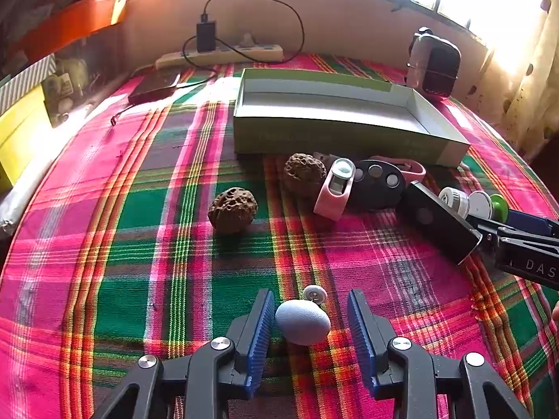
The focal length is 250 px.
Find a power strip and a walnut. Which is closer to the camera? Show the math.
Power strip: pixel (263, 53), depth ≈ 38.5 cm
Walnut: pixel (231, 212), depth ≈ 13.5 cm
Depths: 13.5 < 38.5
Answer: walnut
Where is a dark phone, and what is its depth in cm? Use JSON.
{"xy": [159, 84], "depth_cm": 26.9}
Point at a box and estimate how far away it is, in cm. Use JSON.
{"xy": [378, 115], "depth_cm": 28.7}
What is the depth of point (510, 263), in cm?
11.8
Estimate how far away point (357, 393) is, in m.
0.102
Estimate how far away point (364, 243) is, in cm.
16.0
